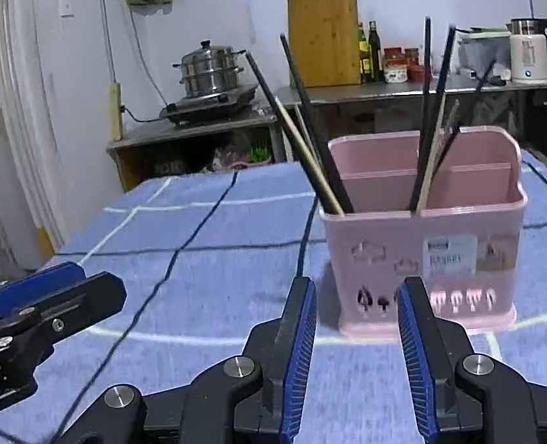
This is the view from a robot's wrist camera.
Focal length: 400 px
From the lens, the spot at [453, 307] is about 1 foot away.
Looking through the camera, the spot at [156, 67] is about 6 feet away.
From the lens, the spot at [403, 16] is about 5 feet away.
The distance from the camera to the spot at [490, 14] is 5 feet.
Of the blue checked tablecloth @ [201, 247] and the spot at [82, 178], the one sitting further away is the spot at [82, 178].
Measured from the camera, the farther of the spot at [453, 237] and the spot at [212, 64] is the spot at [212, 64].
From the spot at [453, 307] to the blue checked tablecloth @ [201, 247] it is 1 foot.
